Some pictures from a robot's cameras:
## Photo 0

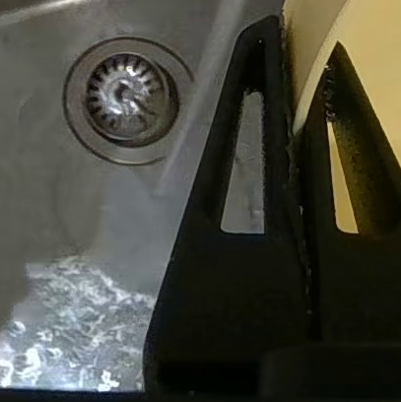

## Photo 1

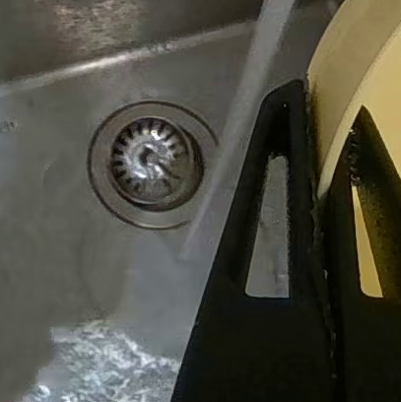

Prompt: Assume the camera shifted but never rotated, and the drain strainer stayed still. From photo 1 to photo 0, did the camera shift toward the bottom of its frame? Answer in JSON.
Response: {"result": "yes"}

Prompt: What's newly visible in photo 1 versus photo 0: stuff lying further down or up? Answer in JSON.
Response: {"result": "up"}

